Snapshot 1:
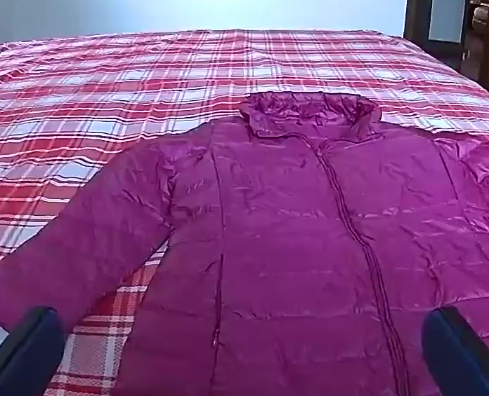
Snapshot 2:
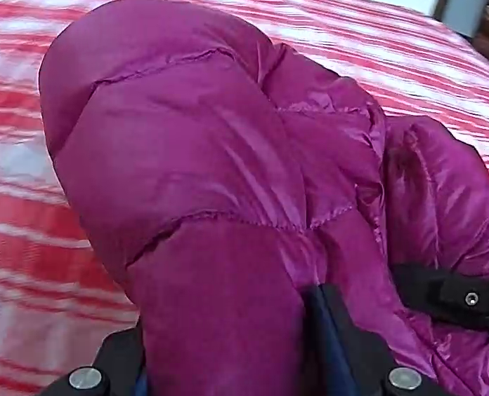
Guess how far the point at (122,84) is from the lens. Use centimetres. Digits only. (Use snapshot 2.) 12.7
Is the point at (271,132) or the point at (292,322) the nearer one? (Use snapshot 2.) point at (292,322)
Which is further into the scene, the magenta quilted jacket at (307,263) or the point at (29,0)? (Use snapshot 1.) point at (29,0)
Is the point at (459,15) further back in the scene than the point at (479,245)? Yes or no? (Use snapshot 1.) Yes
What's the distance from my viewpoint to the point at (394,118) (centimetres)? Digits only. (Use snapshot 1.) 71.2
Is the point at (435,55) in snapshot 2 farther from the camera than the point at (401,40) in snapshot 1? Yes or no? No
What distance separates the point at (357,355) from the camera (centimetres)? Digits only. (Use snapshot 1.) 27.5
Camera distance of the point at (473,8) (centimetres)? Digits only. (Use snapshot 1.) 335.8
